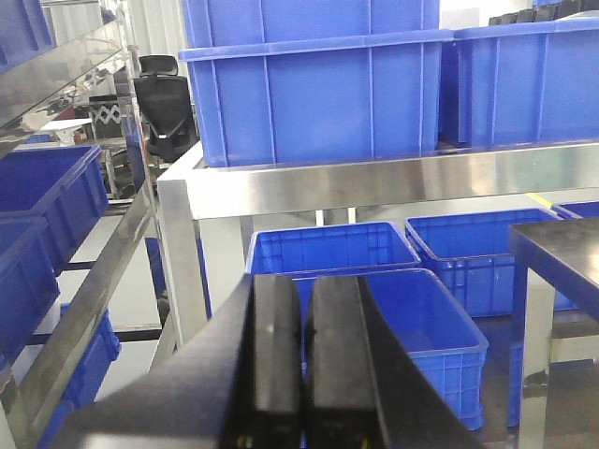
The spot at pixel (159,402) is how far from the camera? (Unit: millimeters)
65 millimeters.
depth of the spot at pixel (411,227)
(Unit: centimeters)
It's 132.4 centimeters away.
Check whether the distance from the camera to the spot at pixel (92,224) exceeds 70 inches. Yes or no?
No.
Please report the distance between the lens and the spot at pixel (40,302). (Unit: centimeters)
That's 83.7 centimeters.
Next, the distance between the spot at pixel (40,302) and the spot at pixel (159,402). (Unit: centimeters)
~89.6 centimeters
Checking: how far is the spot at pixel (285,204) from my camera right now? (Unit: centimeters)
About 58.9 centimeters.
